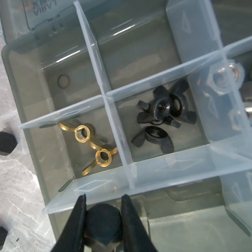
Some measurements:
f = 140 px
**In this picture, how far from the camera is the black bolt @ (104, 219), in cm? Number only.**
7.9

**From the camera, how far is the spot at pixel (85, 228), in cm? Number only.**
7.6

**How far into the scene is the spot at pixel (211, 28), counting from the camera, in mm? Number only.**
89

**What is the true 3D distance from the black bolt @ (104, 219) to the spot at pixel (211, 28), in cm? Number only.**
11.9

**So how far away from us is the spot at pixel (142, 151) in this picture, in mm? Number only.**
150

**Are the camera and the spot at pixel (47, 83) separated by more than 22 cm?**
no

